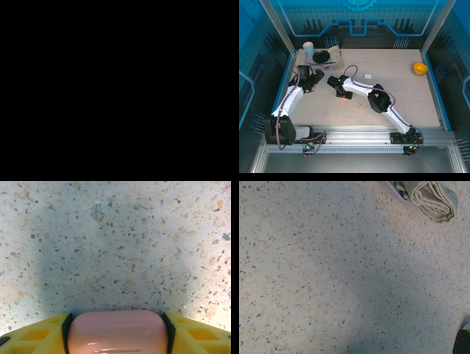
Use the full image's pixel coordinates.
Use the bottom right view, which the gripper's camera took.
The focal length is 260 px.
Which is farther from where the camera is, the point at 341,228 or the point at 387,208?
the point at 387,208

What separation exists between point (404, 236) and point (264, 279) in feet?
0.617

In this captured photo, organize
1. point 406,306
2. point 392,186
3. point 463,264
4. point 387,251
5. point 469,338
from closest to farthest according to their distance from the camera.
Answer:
1. point 469,338
2. point 392,186
3. point 387,251
4. point 406,306
5. point 463,264

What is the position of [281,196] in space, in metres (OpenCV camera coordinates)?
(-0.069, -0.067, 0.229)

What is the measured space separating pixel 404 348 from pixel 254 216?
25.0 cm

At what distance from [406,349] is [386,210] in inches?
7.17

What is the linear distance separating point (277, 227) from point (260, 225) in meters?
0.016

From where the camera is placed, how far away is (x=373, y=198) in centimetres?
29.8

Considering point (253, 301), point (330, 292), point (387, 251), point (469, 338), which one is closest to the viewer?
point (469, 338)

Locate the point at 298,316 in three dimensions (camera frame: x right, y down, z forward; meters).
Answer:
(-0.055, 0.048, 0.249)

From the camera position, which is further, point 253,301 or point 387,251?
point 387,251

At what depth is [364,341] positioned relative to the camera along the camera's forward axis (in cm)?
30.3

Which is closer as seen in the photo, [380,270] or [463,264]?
[380,270]

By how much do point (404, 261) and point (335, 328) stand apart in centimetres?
12.7

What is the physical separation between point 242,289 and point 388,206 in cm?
19.5

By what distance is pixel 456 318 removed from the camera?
415 millimetres

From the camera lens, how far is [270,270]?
0.749ft

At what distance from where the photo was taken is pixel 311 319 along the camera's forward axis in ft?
0.848

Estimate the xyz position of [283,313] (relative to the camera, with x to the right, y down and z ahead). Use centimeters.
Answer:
(-6.7, 4.4, 24.0)

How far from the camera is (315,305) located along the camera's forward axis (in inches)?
10.26

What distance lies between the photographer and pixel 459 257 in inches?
16.17

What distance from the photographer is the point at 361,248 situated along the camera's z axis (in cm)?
29.2

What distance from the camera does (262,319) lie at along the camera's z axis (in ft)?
0.747
